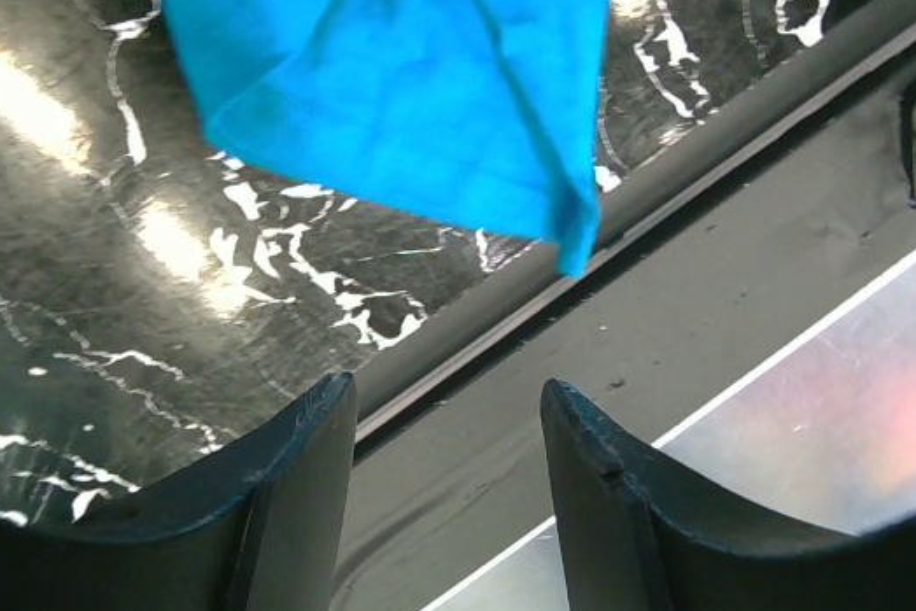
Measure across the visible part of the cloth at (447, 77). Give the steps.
Actual size ≈ 13.4 cm
Endpoints: (188, 77), (598, 77)
Size in the image = 598 - 188 = 410 px
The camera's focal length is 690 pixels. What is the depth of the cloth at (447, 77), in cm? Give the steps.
Depth = focal length * actual size / size in the image = 690 * 13.4 / 410 = 22.6 cm
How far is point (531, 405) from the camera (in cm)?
33.2
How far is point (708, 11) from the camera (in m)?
0.258
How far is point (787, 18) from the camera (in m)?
0.274
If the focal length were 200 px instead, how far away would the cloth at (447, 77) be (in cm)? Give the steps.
Depth = focal length * actual size / size in the image = 200 * 13.4 / 410 = 6.5 cm
